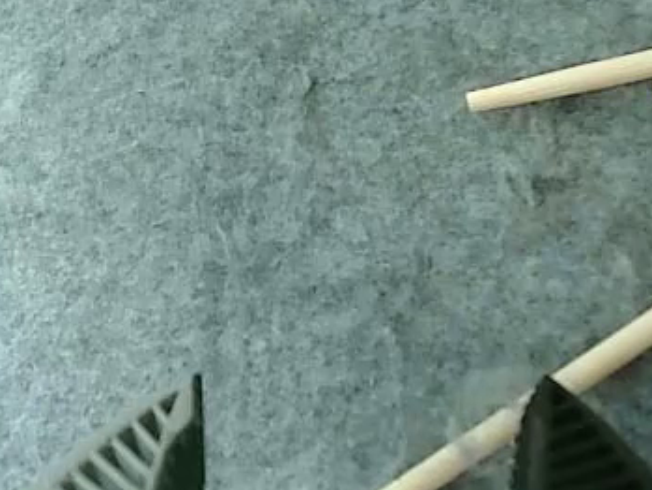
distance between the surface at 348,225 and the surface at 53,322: 7.6 cm.
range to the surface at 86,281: 20.4 cm.
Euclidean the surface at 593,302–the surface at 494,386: 2.5 cm.
